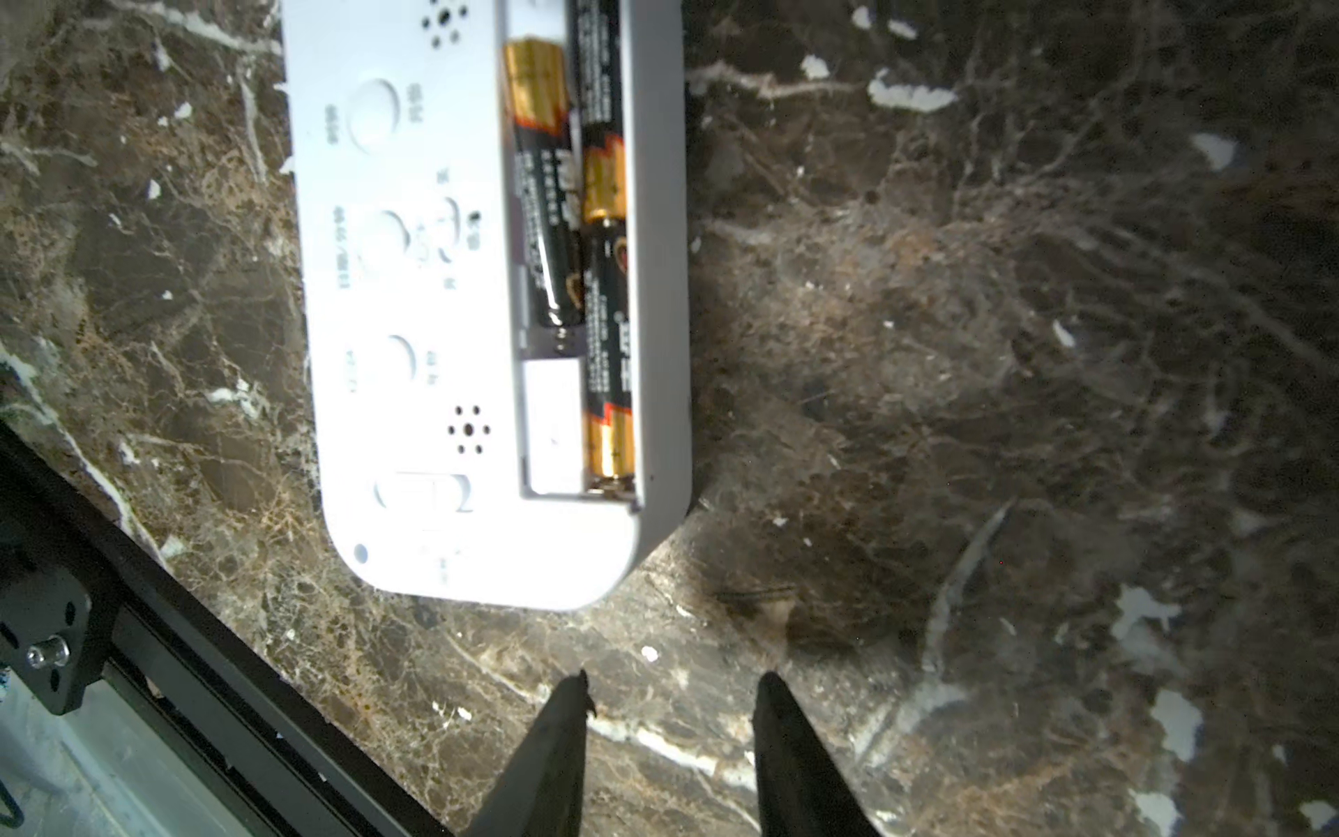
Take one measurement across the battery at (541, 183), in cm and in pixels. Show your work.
Physical span ≈ 1.1 cm
Endpoints: (517, 186), (576, 180)
Span in the image = √((576 − 517)² + (186 − 180)²) = 59 px
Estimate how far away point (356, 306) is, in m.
0.10
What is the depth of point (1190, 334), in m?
0.10
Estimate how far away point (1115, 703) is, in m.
0.10
